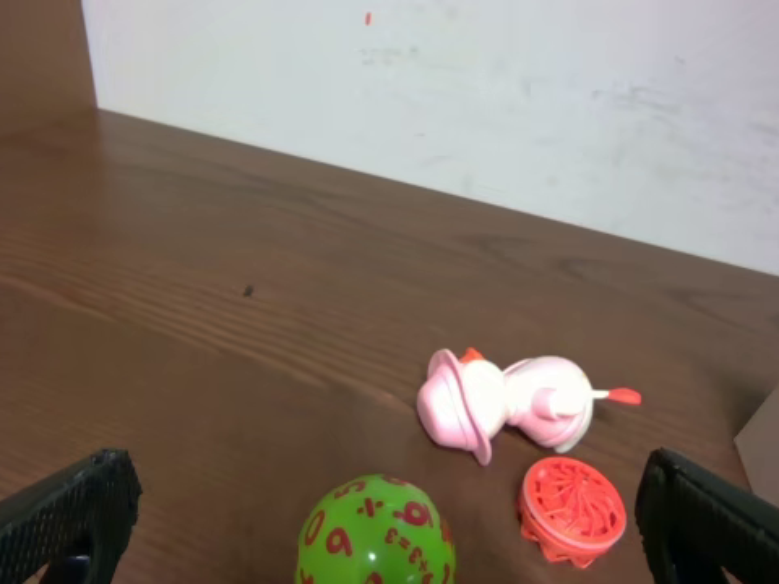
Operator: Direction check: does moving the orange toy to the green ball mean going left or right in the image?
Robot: Left.
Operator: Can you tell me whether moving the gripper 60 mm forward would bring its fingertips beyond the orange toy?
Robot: No.
